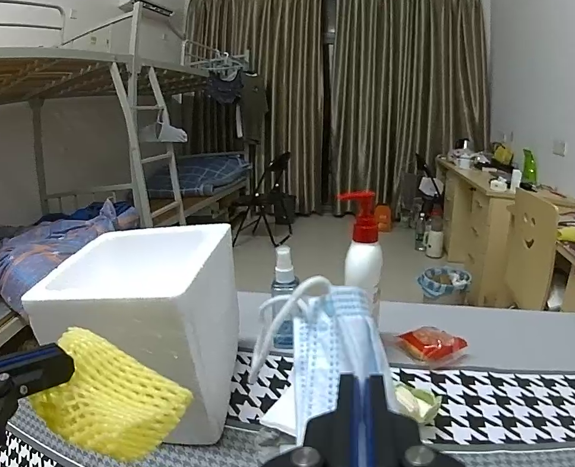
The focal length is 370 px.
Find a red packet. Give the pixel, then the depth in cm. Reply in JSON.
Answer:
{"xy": [430, 344], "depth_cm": 39.2}

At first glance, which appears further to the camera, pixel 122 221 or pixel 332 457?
pixel 122 221

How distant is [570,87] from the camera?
1549mm

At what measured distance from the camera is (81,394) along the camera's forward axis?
0.161 metres

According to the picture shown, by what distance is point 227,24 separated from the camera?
3650 mm

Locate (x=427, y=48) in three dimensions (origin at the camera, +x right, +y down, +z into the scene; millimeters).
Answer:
(1321, -1972, 3227)

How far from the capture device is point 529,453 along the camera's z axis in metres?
0.235

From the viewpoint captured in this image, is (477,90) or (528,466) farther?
(477,90)

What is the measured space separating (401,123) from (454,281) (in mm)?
2331

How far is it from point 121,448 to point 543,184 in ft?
8.475

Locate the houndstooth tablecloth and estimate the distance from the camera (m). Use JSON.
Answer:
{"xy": [508, 403], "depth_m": 0.305}

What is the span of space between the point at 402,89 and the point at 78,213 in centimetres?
310.5

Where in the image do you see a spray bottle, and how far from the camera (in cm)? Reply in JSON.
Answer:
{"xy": [285, 279], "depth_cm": 43.2}

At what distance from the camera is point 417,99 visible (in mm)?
3418

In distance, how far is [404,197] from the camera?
3380mm

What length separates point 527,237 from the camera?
1.032 m

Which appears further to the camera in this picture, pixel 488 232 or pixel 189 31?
pixel 189 31

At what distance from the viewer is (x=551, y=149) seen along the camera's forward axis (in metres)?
1.858

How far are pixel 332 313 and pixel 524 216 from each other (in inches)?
47.61

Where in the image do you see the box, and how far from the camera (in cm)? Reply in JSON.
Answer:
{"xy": [145, 314], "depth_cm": 25.3}

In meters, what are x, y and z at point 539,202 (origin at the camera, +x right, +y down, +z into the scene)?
(0.766, -0.127, 0.936)
